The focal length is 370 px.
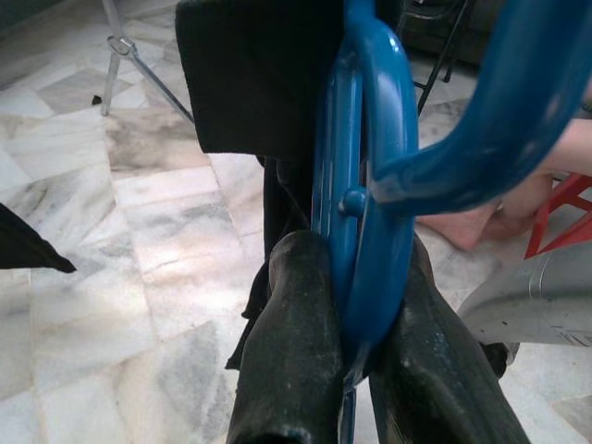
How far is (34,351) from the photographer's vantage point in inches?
33.86

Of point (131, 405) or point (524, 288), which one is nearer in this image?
point (524, 288)

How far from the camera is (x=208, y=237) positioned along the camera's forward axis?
1047 mm

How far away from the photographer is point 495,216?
101.8cm

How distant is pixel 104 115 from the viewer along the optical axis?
52.49 inches

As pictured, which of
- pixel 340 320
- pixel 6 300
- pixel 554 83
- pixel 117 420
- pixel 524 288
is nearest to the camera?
pixel 554 83

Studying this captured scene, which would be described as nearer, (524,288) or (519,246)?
(524,288)

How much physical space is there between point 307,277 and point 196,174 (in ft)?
3.825

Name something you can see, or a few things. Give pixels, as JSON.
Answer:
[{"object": "blue hanger", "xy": [371, 184]}]

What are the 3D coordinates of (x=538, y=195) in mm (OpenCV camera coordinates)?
(595, -75, 907)

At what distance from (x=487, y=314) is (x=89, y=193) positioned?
1119mm

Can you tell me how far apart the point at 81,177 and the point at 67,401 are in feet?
2.206

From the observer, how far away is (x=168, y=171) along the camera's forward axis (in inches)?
46.57

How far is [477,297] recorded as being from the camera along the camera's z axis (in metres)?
0.489

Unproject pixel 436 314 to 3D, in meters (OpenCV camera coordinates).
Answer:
(0.023, 0.015, 0.061)

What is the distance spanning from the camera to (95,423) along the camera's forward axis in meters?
0.782

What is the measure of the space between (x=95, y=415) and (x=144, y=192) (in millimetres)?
614

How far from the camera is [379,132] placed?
0.206 ft
